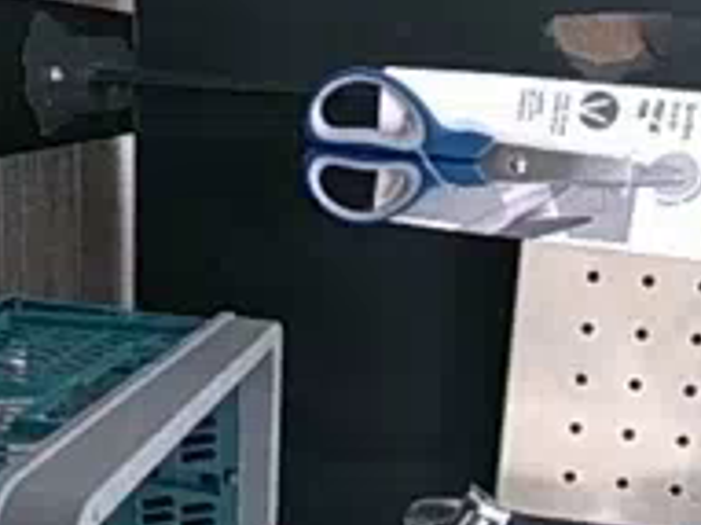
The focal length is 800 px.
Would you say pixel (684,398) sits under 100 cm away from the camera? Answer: Yes.
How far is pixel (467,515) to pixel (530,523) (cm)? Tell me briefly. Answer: A string stretched from pixel (467,515) to pixel (530,523) would measure 3.2 cm.
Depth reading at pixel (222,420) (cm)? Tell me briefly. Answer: Relative to the camera, pixel (222,420) sits at a depth of 40.5 cm.
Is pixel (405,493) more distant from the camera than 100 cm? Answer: No.
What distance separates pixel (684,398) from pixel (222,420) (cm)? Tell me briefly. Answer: In the real scene, pixel (684,398) and pixel (222,420) are separated by 25.3 cm, point to point.
